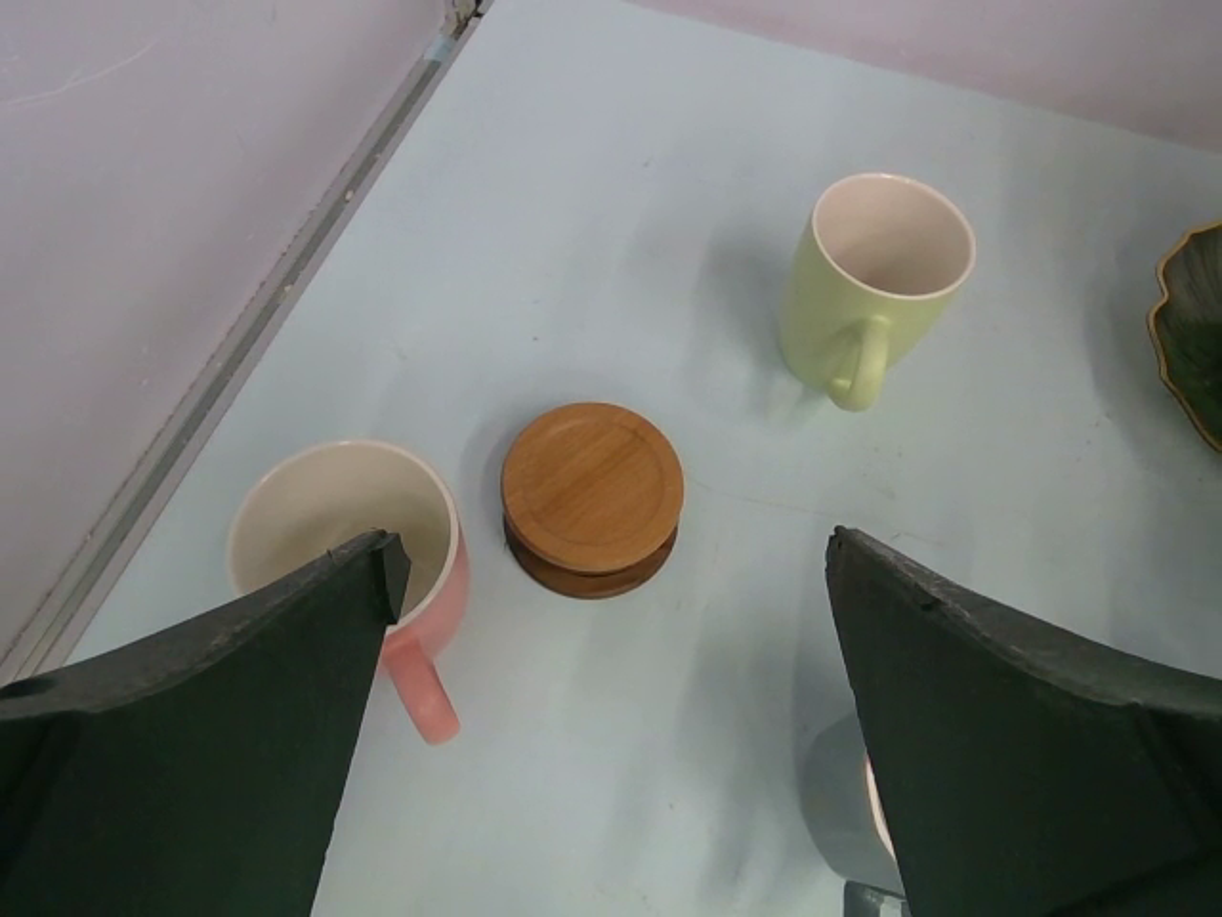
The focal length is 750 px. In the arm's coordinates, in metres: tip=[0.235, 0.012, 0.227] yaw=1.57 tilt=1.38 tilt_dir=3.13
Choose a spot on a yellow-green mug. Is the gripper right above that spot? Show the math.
Yellow-green mug: at (884, 256)
Going straight down, the gripper lands at: (588, 734)
Error right in the picture ≈ 0.159 m
Error up in the picture ≈ 0.238 m
Picture right, in the arm's axes = (cos(yaw), sin(yaw)) = (cos(1.57), sin(1.57)) = (0.001, 1.000)
Picture up, in the arm's axes = (-sin(yaw), cos(yaw)) = (-1.000, 0.001)
Move = error right · picture right + error up · picture up = 0.159 · (0.001, 1.000) + 0.238 · (-1.000, 0.001) = (-0.238, 0.159) m
Goal = tip + move = (0.235, 0.012) + (-0.238, 0.159) = (-0.003, 0.171) m
Distance to move = √((-0.238)² + 0.159²) = 0.286 m
Lined up (within 0.02 m)? 0.286 ≥ 0.02, so no
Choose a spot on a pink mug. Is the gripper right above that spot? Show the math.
Pink mug: at (337, 491)
Going straight down, the gripper lands at: (588, 734)
Error right in the picture ≈ -0.105 m
Error up in the picture ≈ 0.081 m
Picture right, in the arm's axes = (cos(yaw), sin(yaw)) = (cos(1.57), sin(1.57)) = (0.001, 1.000)
Picture up, in the arm's axes = (-sin(yaw), cos(yaw)) = (-1.000, 0.001)
Move = error right · picture right + error up · picture up = -0.105 · (0.001, 1.000) + 0.081 · (-1.000, 0.001) = (-0.081, -0.105) m
Goal = tip + move = (0.235, 0.012) + (-0.081, -0.105) = (0.154, -0.093) m
Distance to move = √((-0.081)² + (-0.105)²) = 0.133 m
Lined up (within 0.02 m)? 0.133 ≥ 0.02, so no
